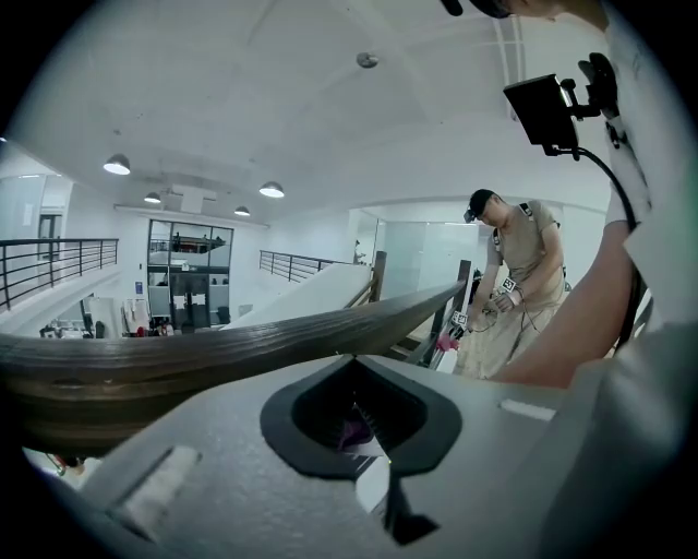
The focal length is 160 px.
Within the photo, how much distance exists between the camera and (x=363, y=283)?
266.8 cm

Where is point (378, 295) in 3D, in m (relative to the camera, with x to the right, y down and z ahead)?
(0.482, 0.348, 2.797)

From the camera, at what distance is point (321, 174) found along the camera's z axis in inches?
142.96

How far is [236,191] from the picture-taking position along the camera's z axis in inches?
191.36

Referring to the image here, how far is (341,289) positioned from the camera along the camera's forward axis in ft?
7.607

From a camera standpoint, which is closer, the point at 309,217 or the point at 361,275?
the point at 361,275

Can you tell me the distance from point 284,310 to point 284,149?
3.597 metres

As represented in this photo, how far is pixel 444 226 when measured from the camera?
3695 mm

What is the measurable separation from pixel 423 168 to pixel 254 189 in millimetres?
5346

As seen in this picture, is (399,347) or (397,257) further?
(397,257)

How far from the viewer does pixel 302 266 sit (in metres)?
4.533

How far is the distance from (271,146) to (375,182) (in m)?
2.563

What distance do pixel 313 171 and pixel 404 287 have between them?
392.3 centimetres

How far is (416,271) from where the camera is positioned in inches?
164.29

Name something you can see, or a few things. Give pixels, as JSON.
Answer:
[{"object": "purple cloth", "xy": [351, 423]}, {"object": "long curved handrail", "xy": [219, 355]}]

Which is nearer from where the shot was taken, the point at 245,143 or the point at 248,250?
the point at 245,143

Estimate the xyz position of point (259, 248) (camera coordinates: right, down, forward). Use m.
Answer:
(-4.070, -1.186, 6.690)

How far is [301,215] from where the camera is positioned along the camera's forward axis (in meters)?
4.747
